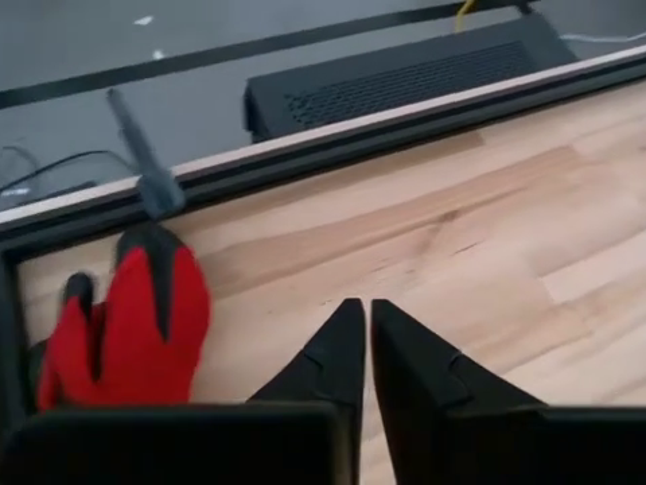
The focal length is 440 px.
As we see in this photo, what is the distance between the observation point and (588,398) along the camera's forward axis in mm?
278

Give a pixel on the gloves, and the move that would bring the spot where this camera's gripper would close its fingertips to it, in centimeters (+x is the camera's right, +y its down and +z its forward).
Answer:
(148, 340), offset (-9.3, 2.5, 9.4)

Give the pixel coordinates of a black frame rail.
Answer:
[339,128]

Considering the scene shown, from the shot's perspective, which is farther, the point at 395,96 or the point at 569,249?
the point at 395,96

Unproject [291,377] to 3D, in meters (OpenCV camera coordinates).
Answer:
(-0.005, 0.021, 0.066)

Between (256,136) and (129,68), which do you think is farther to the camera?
(129,68)

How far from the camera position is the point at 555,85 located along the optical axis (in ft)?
1.240

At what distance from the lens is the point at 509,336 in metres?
0.291

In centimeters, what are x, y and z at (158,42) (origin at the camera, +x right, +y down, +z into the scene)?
(-56.6, -68.7, 150.3)

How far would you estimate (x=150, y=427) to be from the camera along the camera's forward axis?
3.5 centimetres

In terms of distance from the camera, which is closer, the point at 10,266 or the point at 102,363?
the point at 102,363

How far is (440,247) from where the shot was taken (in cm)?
31.4

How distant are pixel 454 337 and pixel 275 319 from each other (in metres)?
0.118

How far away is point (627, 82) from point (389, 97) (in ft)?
0.875

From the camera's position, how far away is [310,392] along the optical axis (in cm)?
6.2

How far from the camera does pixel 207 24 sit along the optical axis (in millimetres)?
1559

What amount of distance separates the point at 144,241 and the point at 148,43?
152.4 centimetres

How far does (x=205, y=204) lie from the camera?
307 millimetres
